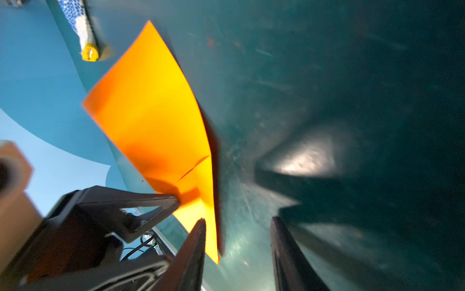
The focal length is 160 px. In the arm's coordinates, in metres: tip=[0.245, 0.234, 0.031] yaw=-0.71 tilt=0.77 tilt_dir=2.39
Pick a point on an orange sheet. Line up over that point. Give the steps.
Orange sheet: pixel (141, 103)
Going straight down, the gripper lands at: (253, 207)
Offset right in the image ~ -0.111 m
Offset up in the image ~ 0.050 m
Image right, in the arm's axes = (cos(yaw), sin(yaw)) = (cos(-0.71), sin(-0.71)) = (0.758, -0.652)
Image up, in the arm's axes = (-sin(yaw), cos(yaw)) = (0.652, 0.758)
Move = offset right * image right + offset up * image up = -0.111 * (0.758, -0.652) + 0.050 * (0.652, 0.758) = (-0.052, 0.110) m
Target = tip + move = (0.245, 0.234) + (-0.052, 0.110) = (0.193, 0.344) m
Length of the move = sqrt((-0.052)**2 + 0.110**2) = 0.122 m
Lined up already (within 0.02 m)? 0.122 >= 0.02, so no
